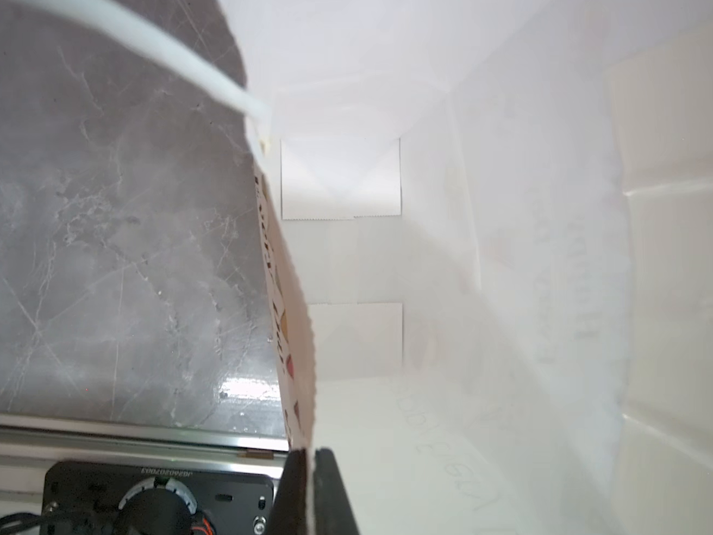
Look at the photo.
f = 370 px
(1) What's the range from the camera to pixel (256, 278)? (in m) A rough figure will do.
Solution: 0.33m
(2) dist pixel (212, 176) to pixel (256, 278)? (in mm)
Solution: 94mm
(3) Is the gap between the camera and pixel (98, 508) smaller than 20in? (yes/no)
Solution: Yes
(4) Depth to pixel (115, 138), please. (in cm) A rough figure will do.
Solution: 29cm
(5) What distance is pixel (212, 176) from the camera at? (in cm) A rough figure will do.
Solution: 31cm
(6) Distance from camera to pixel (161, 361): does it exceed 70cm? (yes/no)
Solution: No
